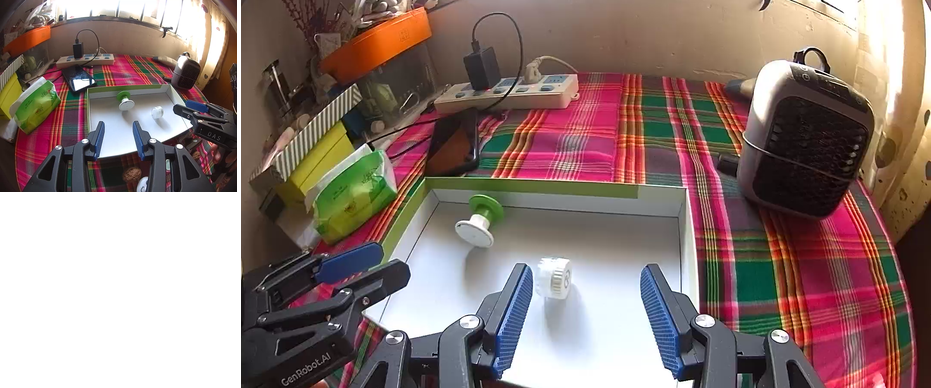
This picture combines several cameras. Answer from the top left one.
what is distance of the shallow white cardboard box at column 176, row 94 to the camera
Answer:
The depth is 9.0 in.
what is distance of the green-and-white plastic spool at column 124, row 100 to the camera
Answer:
The depth is 7.6 in.
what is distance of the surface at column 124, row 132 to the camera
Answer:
The depth is 6.8 in.
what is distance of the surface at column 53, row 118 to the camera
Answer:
The depth is 6.6 in.
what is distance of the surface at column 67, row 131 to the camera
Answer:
The depth is 6.2 in.
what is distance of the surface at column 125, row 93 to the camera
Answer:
The depth is 8.0 in.
